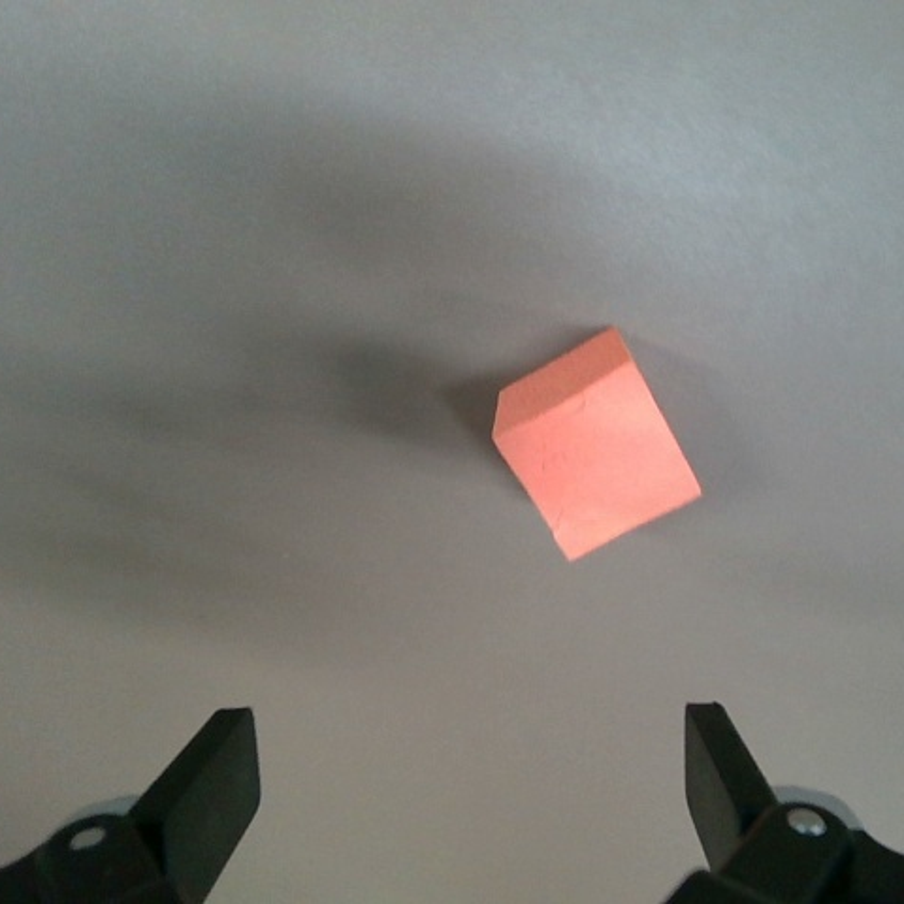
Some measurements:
- How far in front of the end effector tip, along its axis, is the block at pixel (594, 445)? In inches, please.
- 4.6 in
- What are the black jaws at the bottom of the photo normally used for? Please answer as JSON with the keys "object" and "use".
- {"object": "gripper jaws", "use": "grasping and holding objects"}
- lateral offset of the block at pixel (594, 445) from the gripper fingers? In inches, please.
- right 1.6 in
- How far above or below the gripper's pointing line is the block at pixel (594, 445) in the wrist camera image? In inches, please.
- up 2.0 in
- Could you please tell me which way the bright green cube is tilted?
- The cube is orange-pink, not green.
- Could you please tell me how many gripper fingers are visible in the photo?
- There are two gripper fingers visible.
